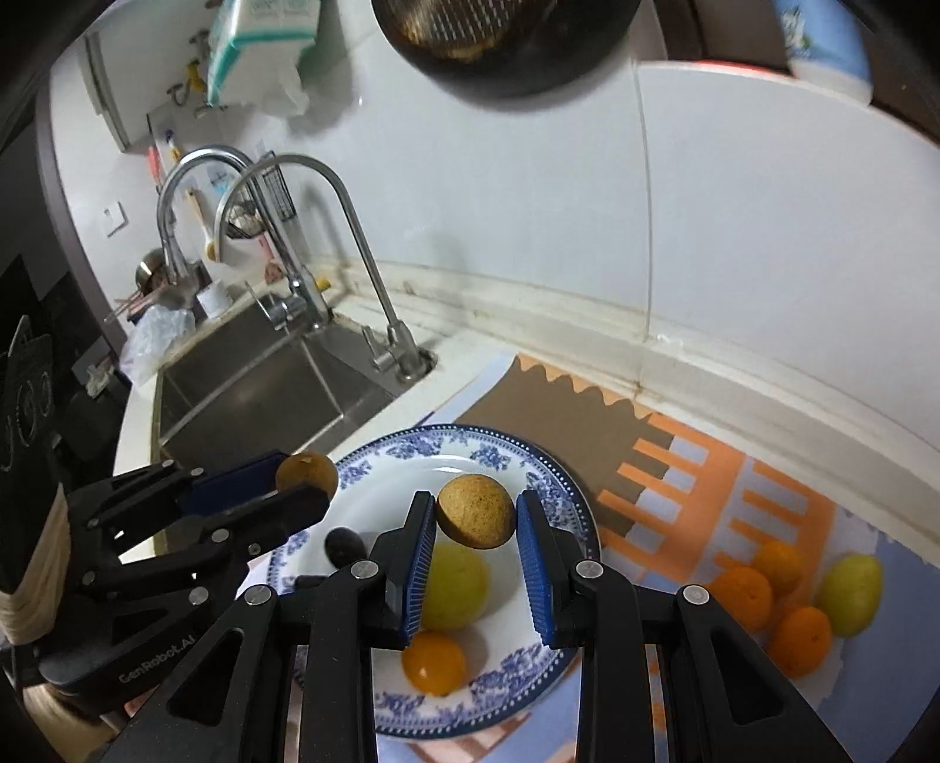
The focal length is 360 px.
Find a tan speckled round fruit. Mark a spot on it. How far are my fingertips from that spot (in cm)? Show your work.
Where the fingertips would meet: pixel (478, 504), depth ≈ 12.9 cm
Tan speckled round fruit: pixel (474, 507), depth ≈ 11.0 cm
Forward = object depth - fingertip depth = 11.0 - 12.9 = -1.9 cm
Right of the fingertips ≈ -0.1 cm
Down from the fingertips ≈ -0.4 cm
Straight-line distance = sqrt(forward^2 + right^2 + down^2) = sqrt((-1.9)^2 + (-0.1)^2 + (-0.4)^2) = 1.9 cm
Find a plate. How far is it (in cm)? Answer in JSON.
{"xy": [510, 666], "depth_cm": 14.7}
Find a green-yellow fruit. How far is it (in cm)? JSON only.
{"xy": [458, 578], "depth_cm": 15.8}
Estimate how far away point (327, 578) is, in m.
0.072
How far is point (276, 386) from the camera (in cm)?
56.5
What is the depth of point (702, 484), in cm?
20.1
